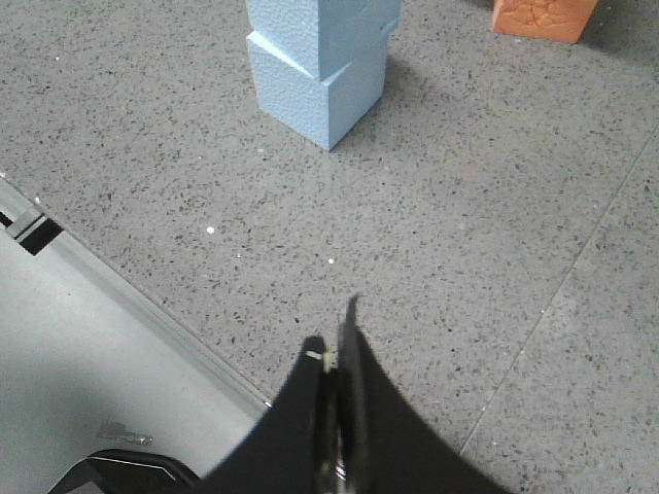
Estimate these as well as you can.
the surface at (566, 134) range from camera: 33 centimetres.
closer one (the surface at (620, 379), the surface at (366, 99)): The surface at (620, 379).
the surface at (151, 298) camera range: 28 centimetres.
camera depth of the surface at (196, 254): 29 centimetres.
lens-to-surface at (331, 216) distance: 30 centimetres.
